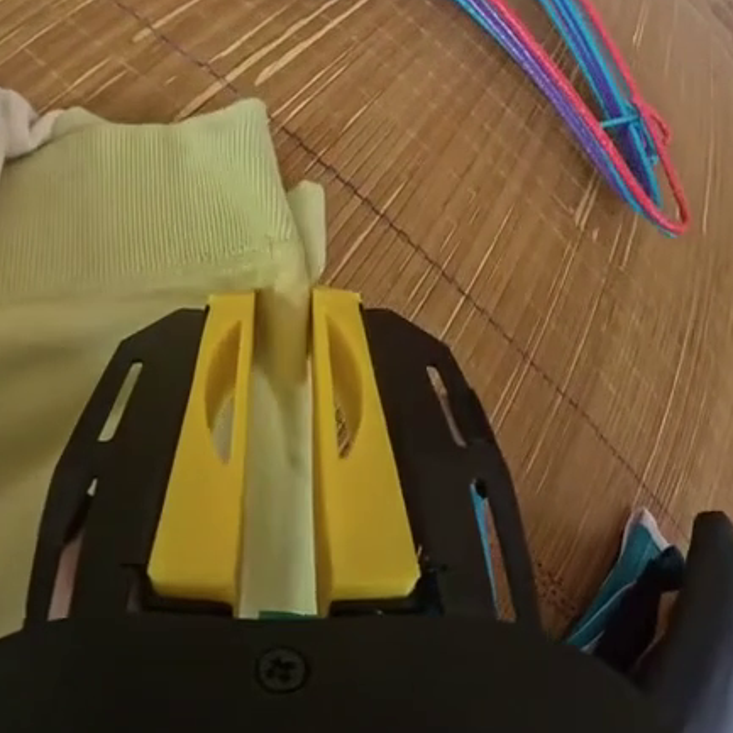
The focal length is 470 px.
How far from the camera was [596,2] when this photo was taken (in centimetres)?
39.9

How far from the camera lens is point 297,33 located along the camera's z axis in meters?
0.24

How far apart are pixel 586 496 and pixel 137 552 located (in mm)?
289

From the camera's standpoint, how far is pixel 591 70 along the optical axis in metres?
0.33

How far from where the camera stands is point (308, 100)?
234mm

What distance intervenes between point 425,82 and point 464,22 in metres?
0.09

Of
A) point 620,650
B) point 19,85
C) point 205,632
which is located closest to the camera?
point 205,632

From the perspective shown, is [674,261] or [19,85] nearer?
[19,85]

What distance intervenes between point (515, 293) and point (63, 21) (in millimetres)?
308

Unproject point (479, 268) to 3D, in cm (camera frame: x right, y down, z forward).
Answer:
(6.6, -5.5, 26.7)

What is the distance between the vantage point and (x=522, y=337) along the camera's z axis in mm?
274

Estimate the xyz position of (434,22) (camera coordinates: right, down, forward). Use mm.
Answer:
(58, -242, 285)

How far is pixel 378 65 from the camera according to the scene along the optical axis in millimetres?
257

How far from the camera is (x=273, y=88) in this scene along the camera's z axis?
8.90 inches

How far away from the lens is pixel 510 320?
0.27m

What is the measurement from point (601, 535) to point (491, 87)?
31.2 centimetres

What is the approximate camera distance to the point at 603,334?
0.31 metres

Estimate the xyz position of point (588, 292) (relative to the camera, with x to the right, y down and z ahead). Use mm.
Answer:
(152, -46, 306)

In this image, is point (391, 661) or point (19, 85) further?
point (19, 85)

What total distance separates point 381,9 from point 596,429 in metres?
0.31

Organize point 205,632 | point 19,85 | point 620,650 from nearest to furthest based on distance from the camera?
1. point 205,632
2. point 19,85
3. point 620,650

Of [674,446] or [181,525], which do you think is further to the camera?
[674,446]

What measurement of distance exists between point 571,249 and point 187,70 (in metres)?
0.27
